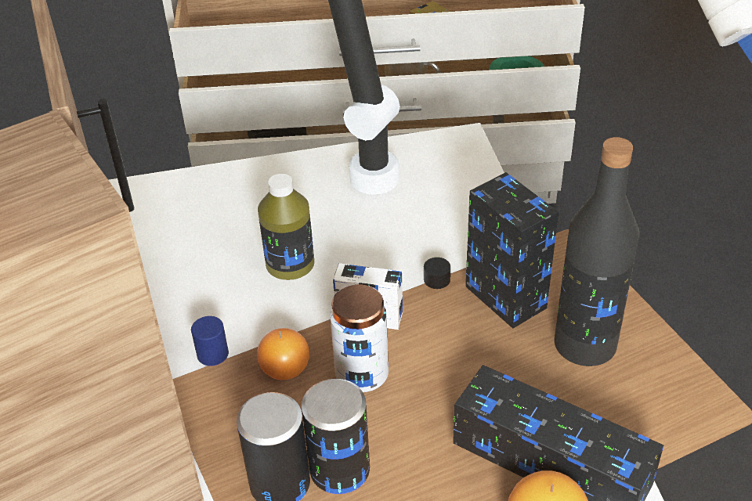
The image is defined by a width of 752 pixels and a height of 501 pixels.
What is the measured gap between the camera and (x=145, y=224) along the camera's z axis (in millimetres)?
1438

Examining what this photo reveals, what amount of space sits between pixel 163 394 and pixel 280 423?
0.434 ft

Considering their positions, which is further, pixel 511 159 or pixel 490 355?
pixel 511 159

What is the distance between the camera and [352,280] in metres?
1.237

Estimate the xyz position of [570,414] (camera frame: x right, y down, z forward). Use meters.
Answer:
(0.206, 0.173, 1.084)

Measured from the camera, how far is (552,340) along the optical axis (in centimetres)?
125.6

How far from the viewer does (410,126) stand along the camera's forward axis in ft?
7.449

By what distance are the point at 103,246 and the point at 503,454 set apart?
20.15 inches

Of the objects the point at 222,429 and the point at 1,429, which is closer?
the point at 1,429

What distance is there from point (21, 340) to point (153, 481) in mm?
261

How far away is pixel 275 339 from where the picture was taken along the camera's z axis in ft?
3.923

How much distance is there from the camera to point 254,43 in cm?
196.7

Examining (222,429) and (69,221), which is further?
(222,429)

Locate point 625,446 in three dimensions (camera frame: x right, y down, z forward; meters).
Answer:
(0.256, 0.201, 1.053)

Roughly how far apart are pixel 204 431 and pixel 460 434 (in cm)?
29.2

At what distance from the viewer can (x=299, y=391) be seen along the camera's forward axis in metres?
1.210

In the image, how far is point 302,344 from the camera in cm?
120.2
